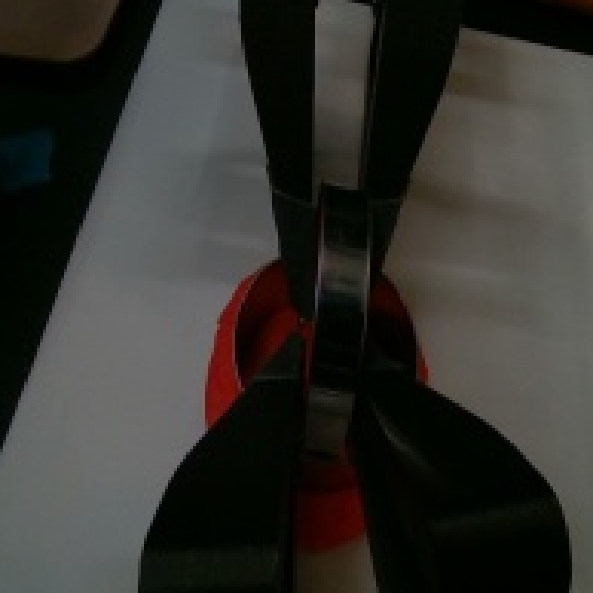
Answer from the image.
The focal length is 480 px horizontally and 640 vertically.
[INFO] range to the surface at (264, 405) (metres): 0.10
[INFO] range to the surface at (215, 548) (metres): 0.07
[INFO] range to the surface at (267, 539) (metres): 0.07
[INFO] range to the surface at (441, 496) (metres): 0.08
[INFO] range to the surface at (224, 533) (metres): 0.07
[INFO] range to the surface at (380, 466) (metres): 0.10
